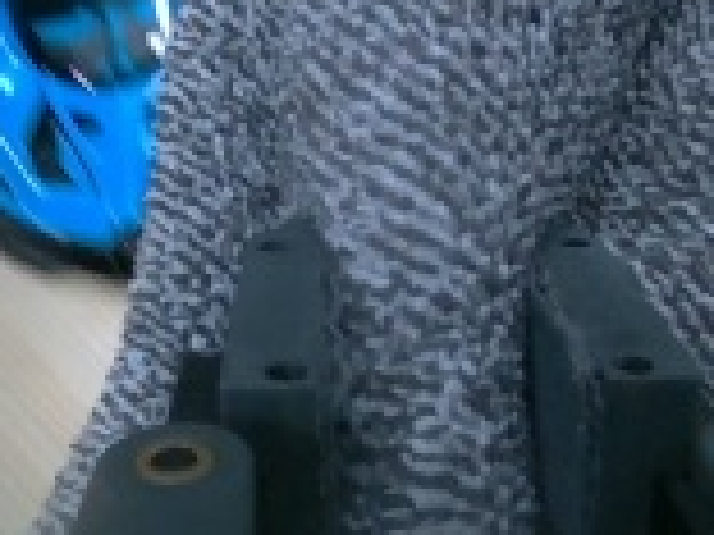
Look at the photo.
Tell me if the spot at (52, 395) is nearer to the camera than 0.3 m. Answer yes or no.
Answer: yes
For my depth test, please say which of the spot at (112, 6) and the grey cloth @ (505, 107) is the farther object.
Answer: the spot at (112, 6)
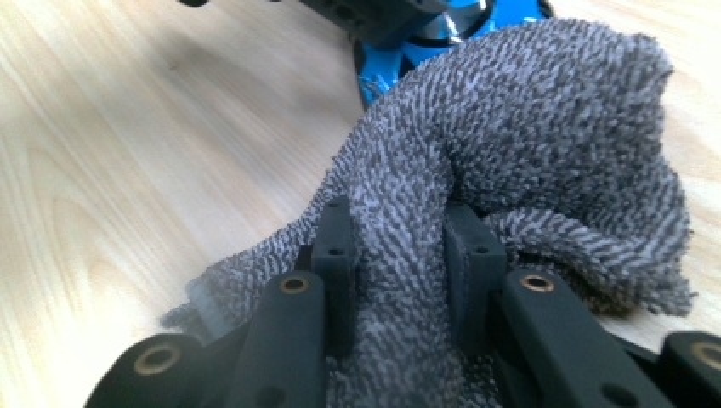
Tell me if the grey knitted terry cloth @ (526, 145) is nearer to the camera than 0.05 m. Answer yes or no.
Answer: no
For my depth test, please say which of the spot at (369, 80) and the spot at (344, 128) is the farther object.
Answer: the spot at (344, 128)
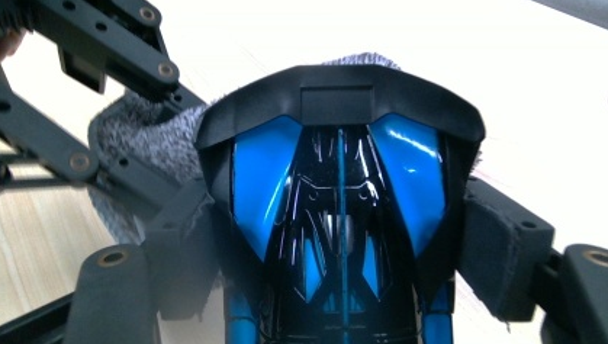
Tell me if the spot at (231, 48) is nearer to the camera than 0.23 m. Answer yes or no.
Answer: no
For my depth test, please say which of the spot at (160, 176) and the car @ (337, 208) is the farther object.
Answer: the spot at (160, 176)
